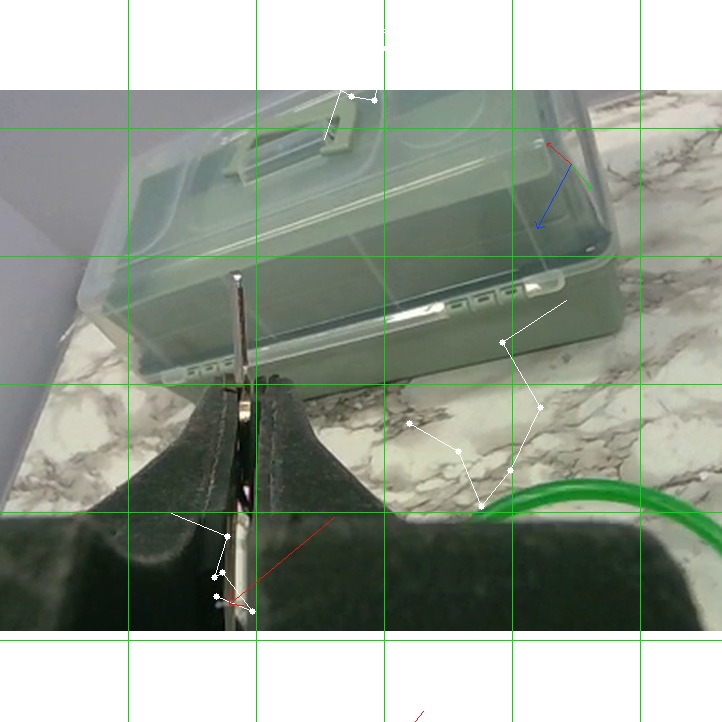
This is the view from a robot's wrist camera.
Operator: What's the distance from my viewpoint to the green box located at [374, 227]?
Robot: Approximately 48.4cm.
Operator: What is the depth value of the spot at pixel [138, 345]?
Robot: Approximately 61.2cm.
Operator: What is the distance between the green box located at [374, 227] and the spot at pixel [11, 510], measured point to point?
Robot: Approximately 59.1cm.
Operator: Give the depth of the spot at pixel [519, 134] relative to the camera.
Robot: Approximately 44.3cm.
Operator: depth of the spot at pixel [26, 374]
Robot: Approximately 93.6cm.
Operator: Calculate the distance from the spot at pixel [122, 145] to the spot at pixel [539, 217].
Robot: Approximately 57.9cm.
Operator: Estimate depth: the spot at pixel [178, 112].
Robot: Approximately 78.5cm.
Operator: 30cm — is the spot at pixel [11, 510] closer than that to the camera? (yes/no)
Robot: No.
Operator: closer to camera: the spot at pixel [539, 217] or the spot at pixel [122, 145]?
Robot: The spot at pixel [539, 217].
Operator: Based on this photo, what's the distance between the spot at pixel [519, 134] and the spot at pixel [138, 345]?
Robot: Approximately 36.2cm.
